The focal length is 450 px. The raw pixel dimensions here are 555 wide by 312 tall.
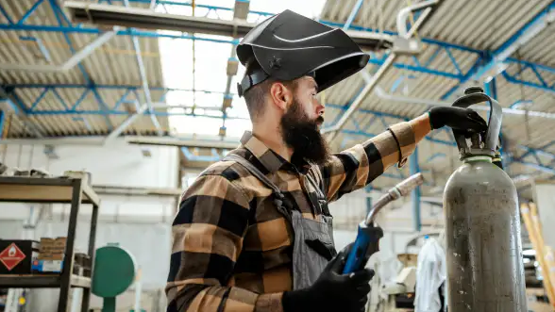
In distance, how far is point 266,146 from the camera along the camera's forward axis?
4.51 feet

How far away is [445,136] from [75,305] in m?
9.73

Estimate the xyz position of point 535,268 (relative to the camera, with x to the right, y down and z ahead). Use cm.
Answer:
(325, 141, 574)

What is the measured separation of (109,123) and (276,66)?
36.0 feet

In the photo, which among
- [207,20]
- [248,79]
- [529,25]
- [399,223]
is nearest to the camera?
[248,79]

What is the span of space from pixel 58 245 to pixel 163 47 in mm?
5591

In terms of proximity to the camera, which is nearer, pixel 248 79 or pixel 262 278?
pixel 262 278

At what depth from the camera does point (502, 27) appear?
7.71 m

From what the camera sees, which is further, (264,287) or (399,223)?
(399,223)

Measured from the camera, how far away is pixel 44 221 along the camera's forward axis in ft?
32.8

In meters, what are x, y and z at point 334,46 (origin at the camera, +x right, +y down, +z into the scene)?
(0.17, -0.33, 1.38)

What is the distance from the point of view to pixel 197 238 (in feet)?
3.55

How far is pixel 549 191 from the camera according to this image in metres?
4.22

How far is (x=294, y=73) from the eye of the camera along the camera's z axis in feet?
4.31

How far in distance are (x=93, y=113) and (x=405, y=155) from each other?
988 cm

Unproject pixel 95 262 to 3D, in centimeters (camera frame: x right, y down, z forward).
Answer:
(-167, 98, 416)

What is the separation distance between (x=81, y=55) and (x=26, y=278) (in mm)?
4527

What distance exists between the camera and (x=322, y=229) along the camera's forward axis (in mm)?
1302

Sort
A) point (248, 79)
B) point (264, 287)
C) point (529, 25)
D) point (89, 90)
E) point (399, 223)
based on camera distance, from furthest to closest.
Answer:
point (399, 223)
point (89, 90)
point (529, 25)
point (248, 79)
point (264, 287)

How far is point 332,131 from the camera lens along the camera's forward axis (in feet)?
24.1

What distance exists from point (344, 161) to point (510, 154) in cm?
1337

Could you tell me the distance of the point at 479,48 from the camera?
8.38 metres
